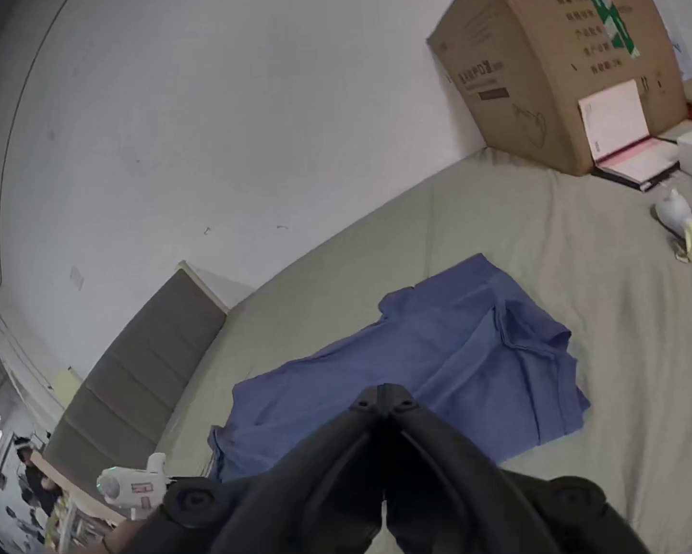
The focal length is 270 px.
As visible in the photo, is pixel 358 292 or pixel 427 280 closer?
pixel 427 280

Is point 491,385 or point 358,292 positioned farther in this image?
point 358,292

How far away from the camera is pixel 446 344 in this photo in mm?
347

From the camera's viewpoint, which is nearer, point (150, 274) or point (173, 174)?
point (173, 174)

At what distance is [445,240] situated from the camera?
0.559 m

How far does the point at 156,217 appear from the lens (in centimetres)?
121.4

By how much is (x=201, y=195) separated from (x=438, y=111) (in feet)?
3.575

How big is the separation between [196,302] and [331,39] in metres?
1.327

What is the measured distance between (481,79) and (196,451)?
1.286 m

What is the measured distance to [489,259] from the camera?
42.0 cm

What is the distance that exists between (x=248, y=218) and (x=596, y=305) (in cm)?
124.8

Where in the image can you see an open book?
(623, 141)

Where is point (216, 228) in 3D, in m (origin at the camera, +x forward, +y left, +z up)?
(1.224, 0.633, 0.230)

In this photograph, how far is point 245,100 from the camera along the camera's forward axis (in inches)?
36.31

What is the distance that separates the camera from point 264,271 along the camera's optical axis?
1322 millimetres

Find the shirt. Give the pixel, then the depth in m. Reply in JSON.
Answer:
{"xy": [418, 355], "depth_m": 0.365}

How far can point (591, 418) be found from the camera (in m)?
0.155

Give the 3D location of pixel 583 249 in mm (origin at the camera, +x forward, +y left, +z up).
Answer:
(292, -343, 41)

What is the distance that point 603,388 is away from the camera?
16.4 centimetres
